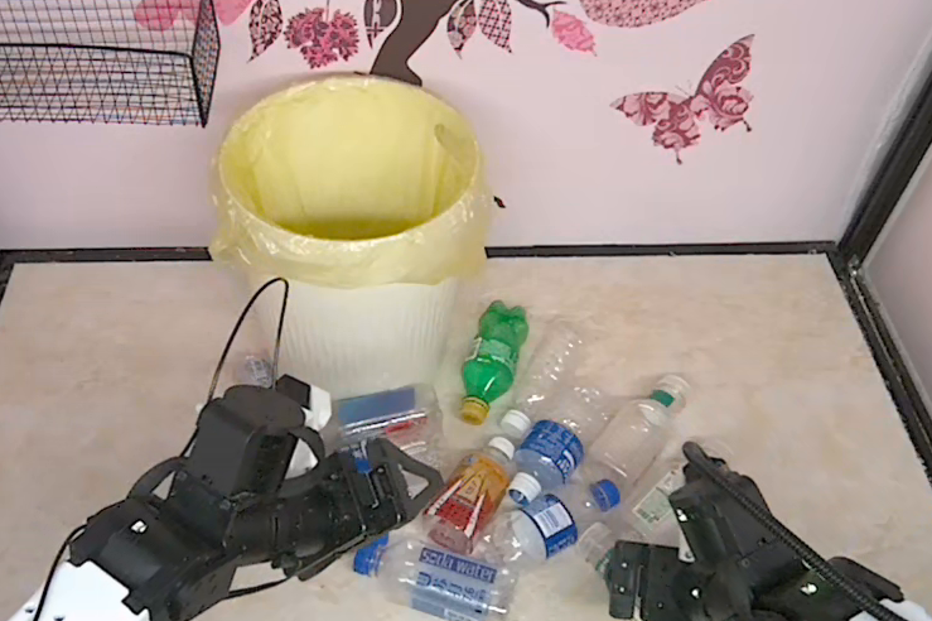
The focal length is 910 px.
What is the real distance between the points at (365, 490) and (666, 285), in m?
0.683
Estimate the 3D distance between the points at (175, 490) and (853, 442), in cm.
81.2
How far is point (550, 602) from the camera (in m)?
0.924
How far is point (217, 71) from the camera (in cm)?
95.9
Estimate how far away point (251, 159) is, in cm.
98.3
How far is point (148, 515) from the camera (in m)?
0.568
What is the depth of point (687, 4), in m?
1.024
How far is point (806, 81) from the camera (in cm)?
111.6
